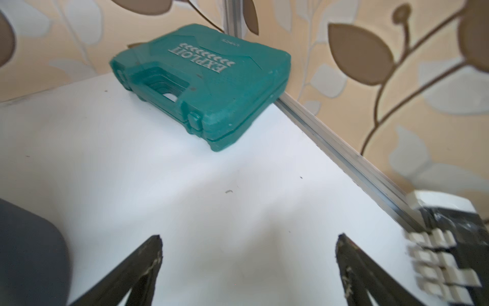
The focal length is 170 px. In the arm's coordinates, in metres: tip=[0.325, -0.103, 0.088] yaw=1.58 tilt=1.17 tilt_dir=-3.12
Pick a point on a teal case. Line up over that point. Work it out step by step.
Teal case: pixel (209, 77)
Where the gripper would land: (251, 270)
Gap right in the picture ≈ -0.056 m
Gap up in the picture ≈ 0.195 m
Picture right, in the arm's axes = (cos(yaw), sin(yaw)) = (cos(1.58), sin(1.58)) = (-0.009, 1.000)
Picture up, in the arm's axes = (-sin(yaw), cos(yaw)) = (-1.000, -0.009)
Move = gap right * picture right + gap up * picture up = -0.056 * (-0.009, 1.000) + 0.195 * (-1.000, -0.009) = (-0.194, -0.058) m
Goal = tip + move = (0.325, -0.103) + (-0.194, -0.058) = (0.131, -0.161) m
Length of the move = sqrt((-0.194)^2 + (-0.058)^2) = 0.202 m
Lined up to begin with (within 0.02 m)? 0.202 >= 0.02, so no
